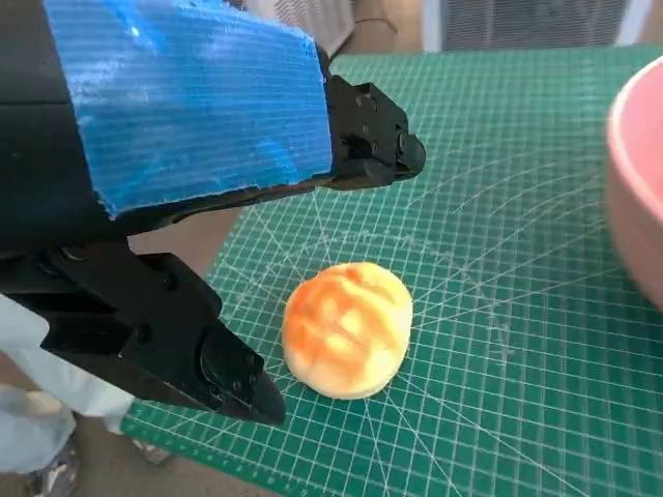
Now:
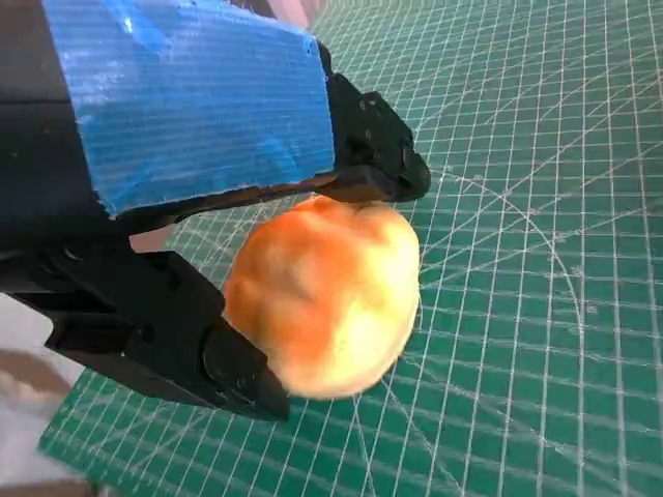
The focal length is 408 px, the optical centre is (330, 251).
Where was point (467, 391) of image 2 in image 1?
[436, 398]
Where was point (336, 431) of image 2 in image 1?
[353, 420]
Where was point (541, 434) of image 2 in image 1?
[478, 424]
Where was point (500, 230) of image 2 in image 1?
[460, 293]
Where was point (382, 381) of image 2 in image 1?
[383, 390]
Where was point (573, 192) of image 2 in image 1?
[508, 272]
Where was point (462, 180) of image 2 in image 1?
[437, 254]
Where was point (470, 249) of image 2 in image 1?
[441, 305]
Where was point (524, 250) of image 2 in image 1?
[475, 309]
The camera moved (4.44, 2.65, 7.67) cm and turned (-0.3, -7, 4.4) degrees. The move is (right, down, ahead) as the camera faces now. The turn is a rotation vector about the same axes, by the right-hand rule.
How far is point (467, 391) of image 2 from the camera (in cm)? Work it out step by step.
Same point in image 1: (436, 398)
Lens distortion: small
With the camera's turn undone = (436, 398) rotated by (0.3, 7, -4.4) degrees = (503, 391)
Disparity in x = 503 - 467 = 36 px
Pixels from centre = 503 - 330 = 173 px
Depth = (focal length × move right - pixels from centre × move ahead) / disparity = (408 × 4.44 - 173 × 7.67) / 36 = (1811.52 - 1326.91) / 36 = 484.61 / 36 = 13.5 cm
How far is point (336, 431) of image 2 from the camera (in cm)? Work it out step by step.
Same point in image 1: (353, 420)
Lens distortion: small
With the camera's turn undone = (353, 420) rotated by (0.3, 7, -4.4) degrees = (417, 416)
Disparity in x = 417 - 336 = 81 px
Pixels from centre = 417 - 330 = 87 px
Depth = (focal length × move right - pixels from centre × move ahead) / disparity = (408 × 4.44 - 87 × 7.67) / 81 = (1811.52 - 667.29) / 81 = 1144.23 / 81 = 14.1 cm
